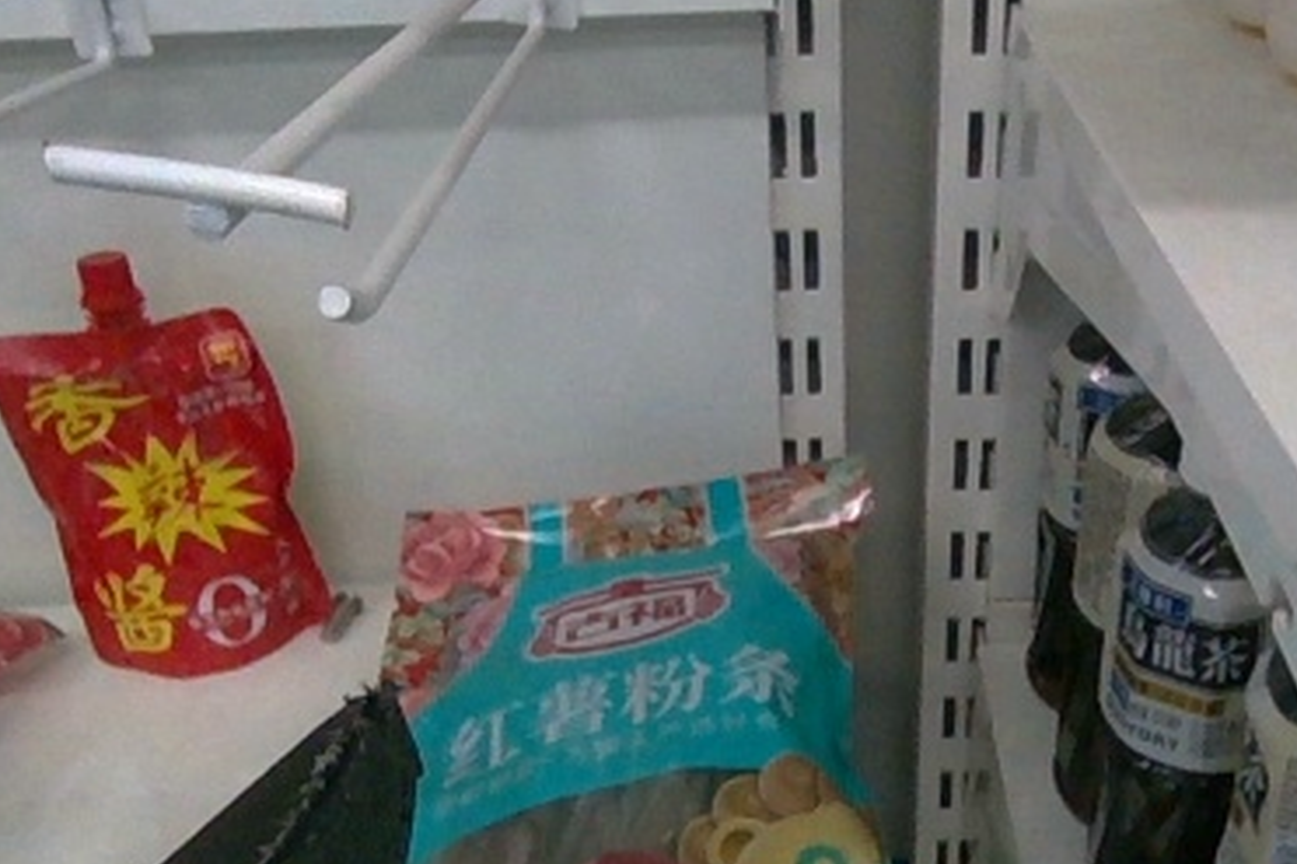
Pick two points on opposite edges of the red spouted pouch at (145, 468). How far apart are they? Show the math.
Real size: about 9.2 cm
Edge pixels: (50, 508), (280, 412)
Apparent size = sqrt((280 - 50)^2 + (508 - 412)^2) = 249 px
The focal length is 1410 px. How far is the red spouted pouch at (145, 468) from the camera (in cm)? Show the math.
Depth = focal length * real size / apparent size = 1410 * 9.2 / 249 = 52.1 cm
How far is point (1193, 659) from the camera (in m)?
0.429
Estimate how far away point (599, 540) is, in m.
0.582
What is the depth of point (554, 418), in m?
0.595
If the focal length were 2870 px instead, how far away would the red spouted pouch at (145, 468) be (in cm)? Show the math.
Depth = focal length * real size / apparent size = 2870 * 9.2 / 249 = 106.0 cm
